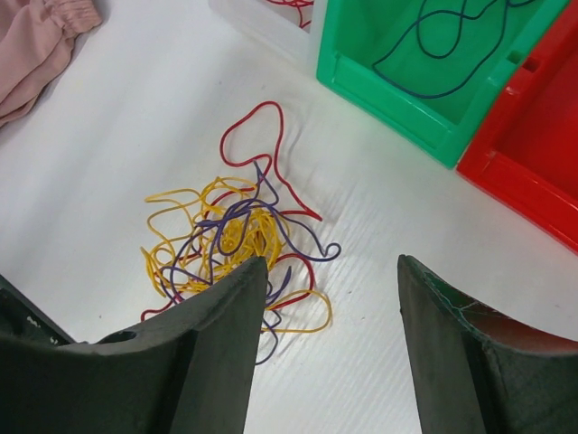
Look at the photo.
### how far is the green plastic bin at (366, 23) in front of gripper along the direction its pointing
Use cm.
19.5 centimeters

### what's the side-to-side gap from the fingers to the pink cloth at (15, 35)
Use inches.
11.8 inches left

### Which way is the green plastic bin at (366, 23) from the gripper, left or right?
right

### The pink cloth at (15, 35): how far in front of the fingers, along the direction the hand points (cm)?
28.4 centimeters

